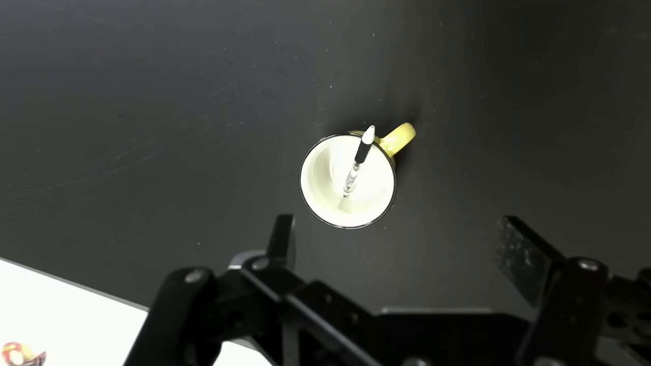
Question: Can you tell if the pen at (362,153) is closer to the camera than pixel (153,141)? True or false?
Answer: true

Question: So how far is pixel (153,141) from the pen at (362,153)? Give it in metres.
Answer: around 0.305 metres

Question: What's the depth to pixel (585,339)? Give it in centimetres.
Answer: around 7.7 centimetres

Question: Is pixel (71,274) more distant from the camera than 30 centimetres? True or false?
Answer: true

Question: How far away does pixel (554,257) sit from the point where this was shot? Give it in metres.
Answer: around 0.125 metres

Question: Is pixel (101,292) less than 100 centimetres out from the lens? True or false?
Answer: true

